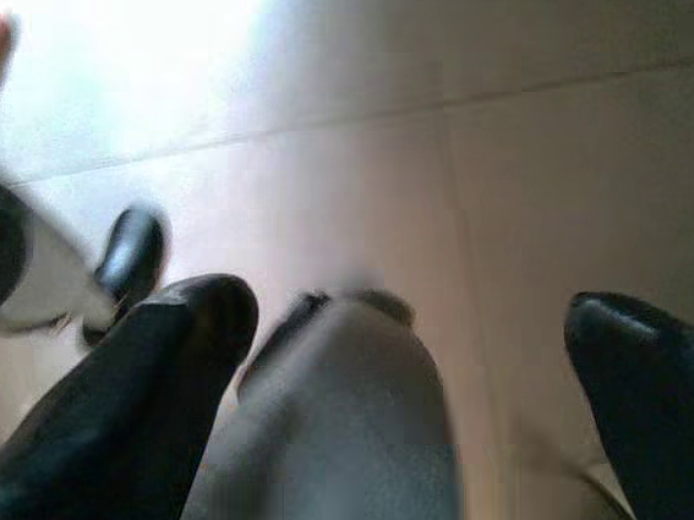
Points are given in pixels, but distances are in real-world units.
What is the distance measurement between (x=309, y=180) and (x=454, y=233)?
0.627ft

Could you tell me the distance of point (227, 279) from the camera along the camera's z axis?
94mm

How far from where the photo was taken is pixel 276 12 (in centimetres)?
60.4

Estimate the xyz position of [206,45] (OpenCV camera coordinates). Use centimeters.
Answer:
(-17.1, -26.0, 60.9)

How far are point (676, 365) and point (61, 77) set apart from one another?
718 mm

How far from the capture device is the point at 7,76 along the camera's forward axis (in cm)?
62.3

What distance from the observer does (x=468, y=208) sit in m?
0.61

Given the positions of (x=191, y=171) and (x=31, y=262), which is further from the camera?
(x=191, y=171)

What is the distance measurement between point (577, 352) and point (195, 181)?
584 millimetres

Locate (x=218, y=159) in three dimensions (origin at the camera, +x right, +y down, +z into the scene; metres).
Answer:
(-0.157, -0.123, 0.615)

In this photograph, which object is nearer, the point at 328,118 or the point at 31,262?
the point at 31,262

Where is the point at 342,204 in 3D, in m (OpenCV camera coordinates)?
(-0.006, -0.068, 0.612)

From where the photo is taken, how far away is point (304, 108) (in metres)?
0.61

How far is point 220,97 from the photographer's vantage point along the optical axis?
61.0 cm

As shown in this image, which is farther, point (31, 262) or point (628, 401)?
point (31, 262)

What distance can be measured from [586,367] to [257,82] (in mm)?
588

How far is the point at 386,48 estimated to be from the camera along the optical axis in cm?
60.1

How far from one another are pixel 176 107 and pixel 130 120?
0.06m

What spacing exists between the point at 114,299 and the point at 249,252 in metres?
0.16

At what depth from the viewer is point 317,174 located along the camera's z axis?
2.002ft

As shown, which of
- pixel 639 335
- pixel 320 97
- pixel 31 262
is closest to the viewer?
pixel 639 335

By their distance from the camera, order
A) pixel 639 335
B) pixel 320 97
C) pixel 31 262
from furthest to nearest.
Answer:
pixel 320 97
pixel 31 262
pixel 639 335

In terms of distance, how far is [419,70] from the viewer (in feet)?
1.97
